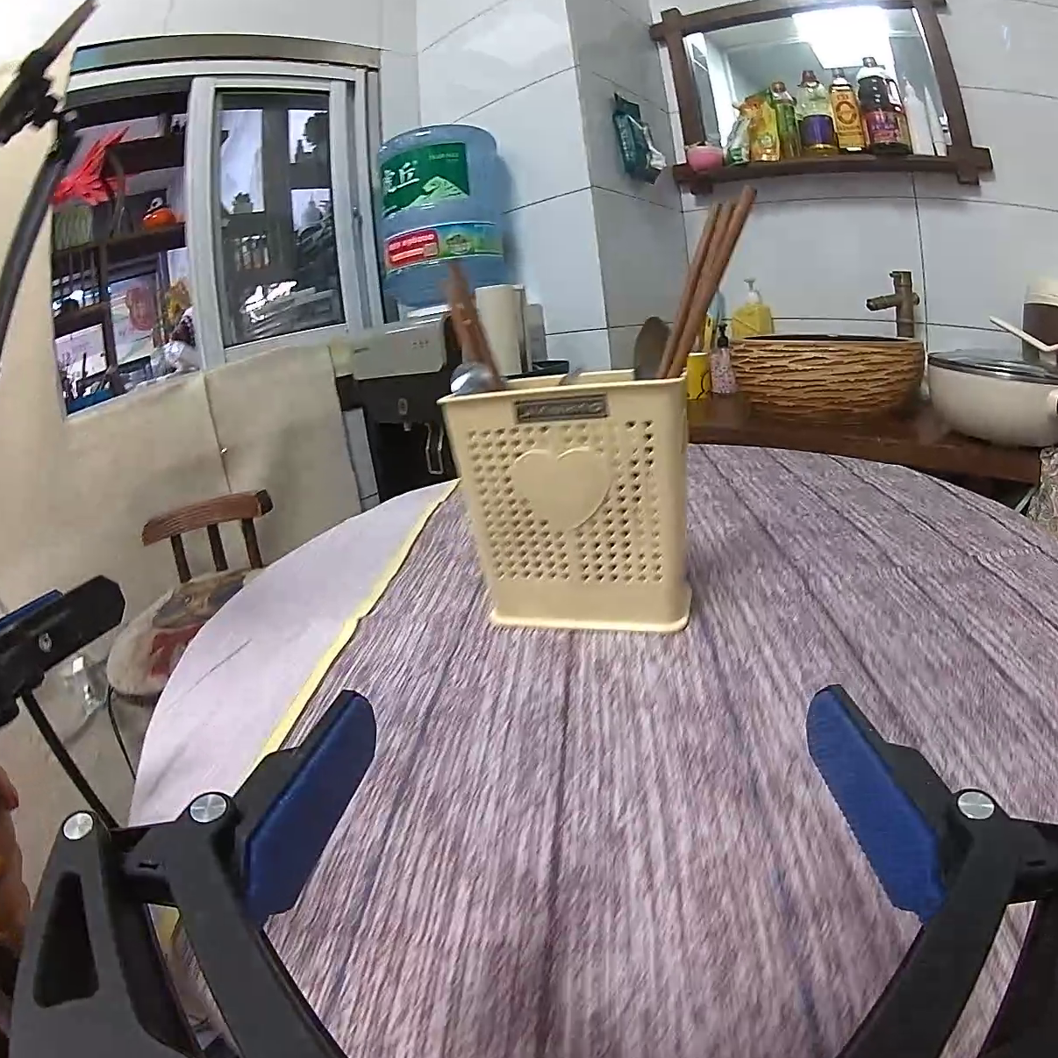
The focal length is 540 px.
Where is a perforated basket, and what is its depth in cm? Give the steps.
Location: (571, 475)
Endpoints: (467, 504), (685, 500)
Size in pixels = √((685 - 467)² + (504 - 500)²) = 218 px
Physical size ≈ 13.1 cm
Depth = focal length · physical size / size in pixels = 540 · 13.1 / 218 = 32.4 cm
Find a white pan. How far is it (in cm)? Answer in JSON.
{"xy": [1000, 400], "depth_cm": 58.8}
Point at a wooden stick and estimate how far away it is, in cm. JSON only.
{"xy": [708, 234], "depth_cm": 28.0}
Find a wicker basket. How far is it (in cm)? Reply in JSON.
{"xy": [800, 373], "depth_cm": 79.7}
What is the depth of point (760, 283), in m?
1.152
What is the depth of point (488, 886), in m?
0.173
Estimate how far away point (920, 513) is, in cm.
45.6
